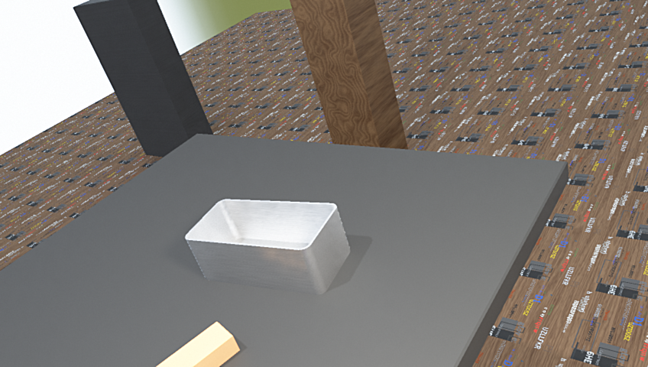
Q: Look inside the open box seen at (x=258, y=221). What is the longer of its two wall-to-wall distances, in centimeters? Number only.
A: 16.5
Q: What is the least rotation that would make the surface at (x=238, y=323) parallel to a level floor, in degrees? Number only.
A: 0
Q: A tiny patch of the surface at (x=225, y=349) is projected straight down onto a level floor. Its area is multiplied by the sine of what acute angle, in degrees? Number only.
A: 0
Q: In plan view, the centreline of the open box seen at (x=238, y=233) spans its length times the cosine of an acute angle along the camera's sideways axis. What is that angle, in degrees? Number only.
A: 26
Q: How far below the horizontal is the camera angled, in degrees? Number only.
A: 29
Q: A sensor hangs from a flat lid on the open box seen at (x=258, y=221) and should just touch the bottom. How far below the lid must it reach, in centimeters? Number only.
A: 6.0
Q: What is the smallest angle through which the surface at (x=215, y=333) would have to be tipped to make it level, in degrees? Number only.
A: 0
